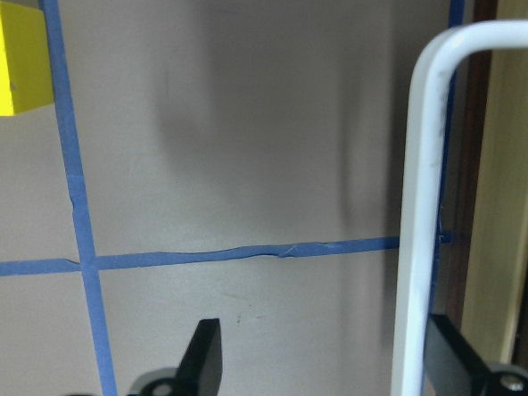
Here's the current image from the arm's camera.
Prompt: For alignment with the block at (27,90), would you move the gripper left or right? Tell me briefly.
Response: The block at (27,90) lies to the gripper's left.

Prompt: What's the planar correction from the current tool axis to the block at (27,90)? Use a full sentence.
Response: The gripper should go 14.4 centimeters to the left and 9.9 centimeters up.

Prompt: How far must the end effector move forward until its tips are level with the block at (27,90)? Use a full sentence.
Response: The approach depth from the fingertips to the block at (27,90) is about 5.8 centimeters.

